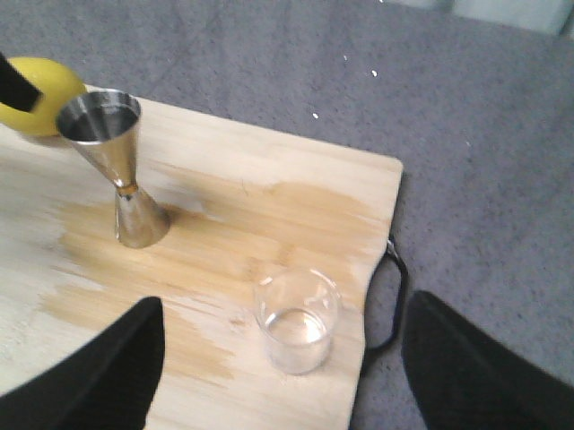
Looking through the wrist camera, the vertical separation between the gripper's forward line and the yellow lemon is 4.3 cm up.
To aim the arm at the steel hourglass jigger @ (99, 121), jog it 11.1 cm left and 2.6 cm up.
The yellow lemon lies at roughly 35.4 cm from the camera.
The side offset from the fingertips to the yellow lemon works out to 18.8 cm left.
